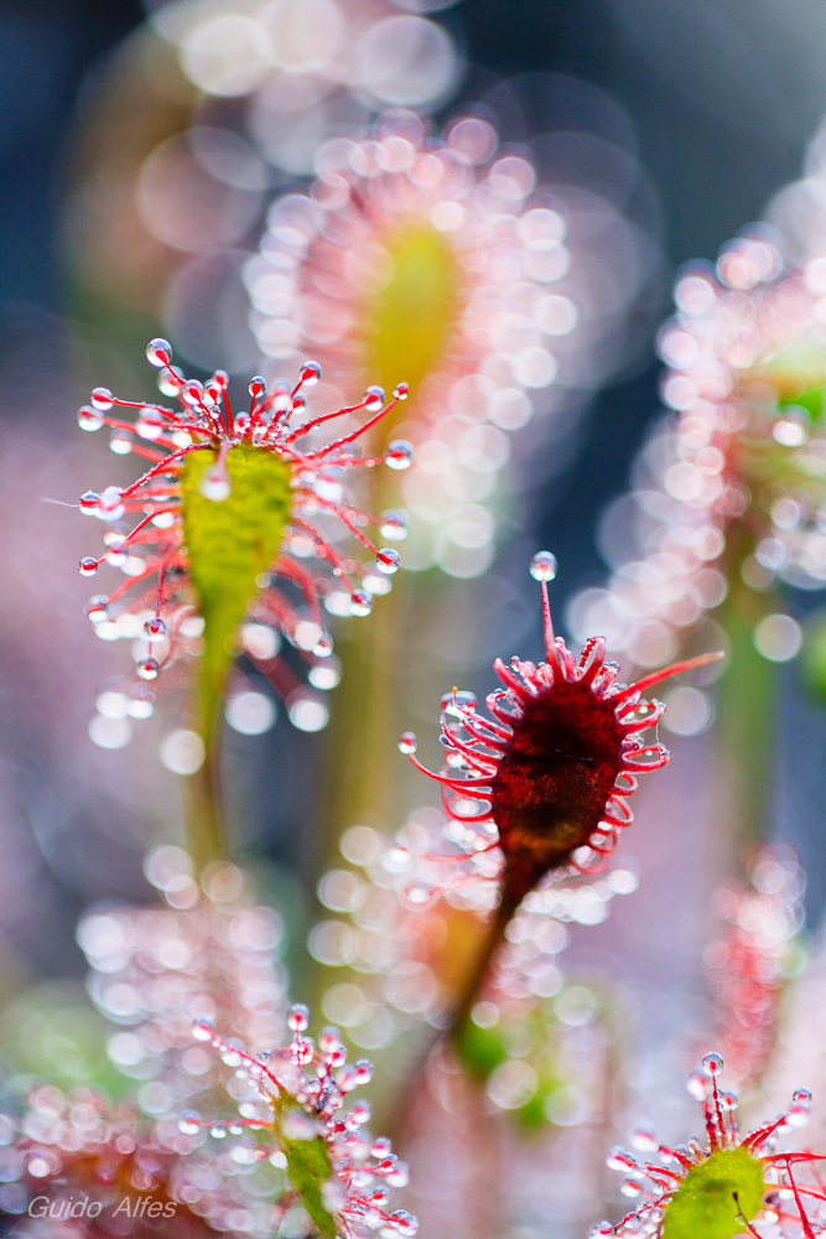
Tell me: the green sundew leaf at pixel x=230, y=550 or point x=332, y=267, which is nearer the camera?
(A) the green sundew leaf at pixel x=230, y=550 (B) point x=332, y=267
A
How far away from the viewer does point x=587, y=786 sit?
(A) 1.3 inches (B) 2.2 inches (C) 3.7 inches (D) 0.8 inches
B
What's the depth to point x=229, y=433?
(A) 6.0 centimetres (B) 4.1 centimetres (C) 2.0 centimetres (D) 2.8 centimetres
A
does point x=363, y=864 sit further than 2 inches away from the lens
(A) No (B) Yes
B
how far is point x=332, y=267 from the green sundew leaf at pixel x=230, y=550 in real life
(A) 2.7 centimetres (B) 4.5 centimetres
A
